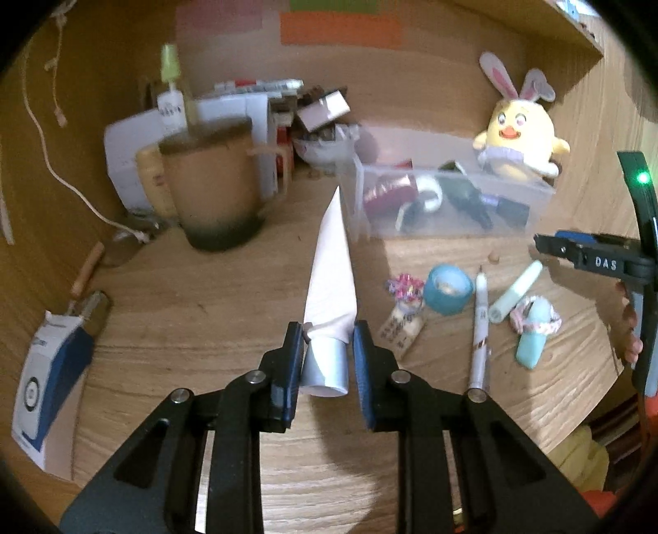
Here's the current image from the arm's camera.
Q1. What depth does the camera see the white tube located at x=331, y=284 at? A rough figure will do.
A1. 13 centimetres.

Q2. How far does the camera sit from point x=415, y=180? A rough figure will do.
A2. 20 centimetres.

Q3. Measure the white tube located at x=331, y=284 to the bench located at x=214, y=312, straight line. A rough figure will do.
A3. 11 centimetres.

